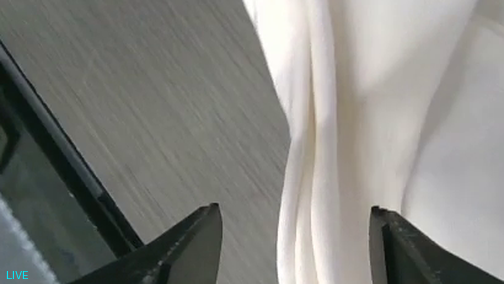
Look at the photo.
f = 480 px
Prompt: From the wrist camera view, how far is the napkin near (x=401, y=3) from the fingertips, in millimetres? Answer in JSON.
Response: {"result_mm": 81}

